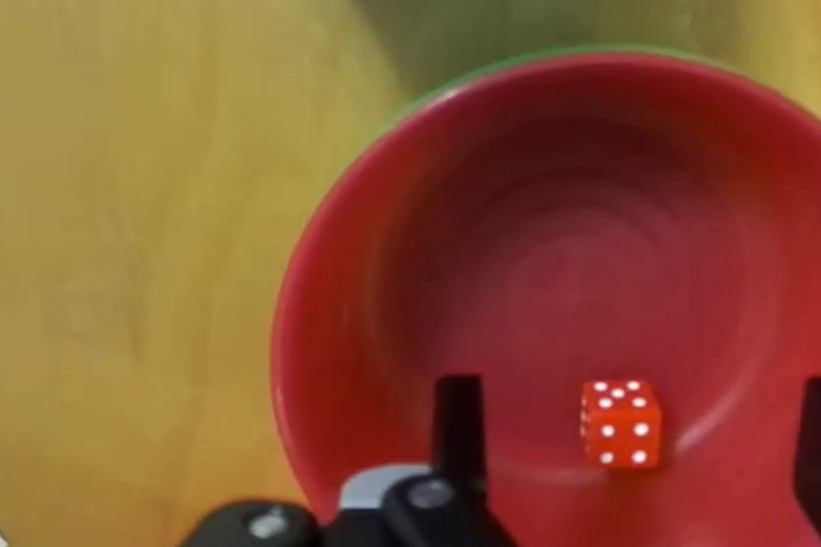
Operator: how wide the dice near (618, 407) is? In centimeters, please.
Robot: Around 1.7cm across.
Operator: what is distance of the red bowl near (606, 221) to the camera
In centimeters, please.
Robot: Its depth is about 22.3cm.
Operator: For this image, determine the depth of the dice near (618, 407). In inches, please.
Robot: Roughly 8.9in from the viewpoint.
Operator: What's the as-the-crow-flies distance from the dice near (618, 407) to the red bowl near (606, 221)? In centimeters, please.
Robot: Somewhere around 4.1cm.
